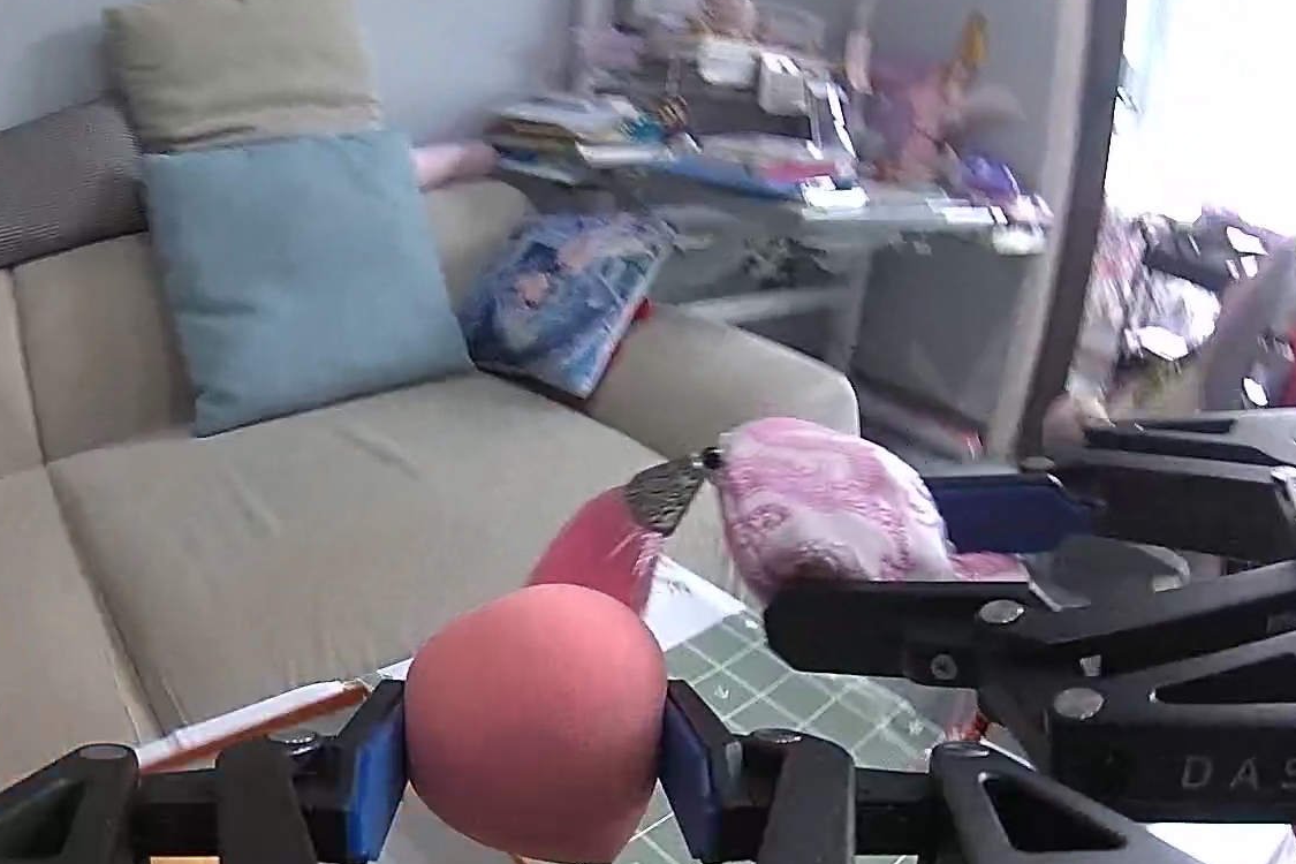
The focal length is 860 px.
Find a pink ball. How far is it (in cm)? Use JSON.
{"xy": [535, 702], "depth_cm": 11.1}
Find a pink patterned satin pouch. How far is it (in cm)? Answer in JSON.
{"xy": [816, 504], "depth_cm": 15.2}
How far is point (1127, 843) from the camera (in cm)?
6.2
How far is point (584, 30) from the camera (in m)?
1.585
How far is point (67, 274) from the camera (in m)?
1.075
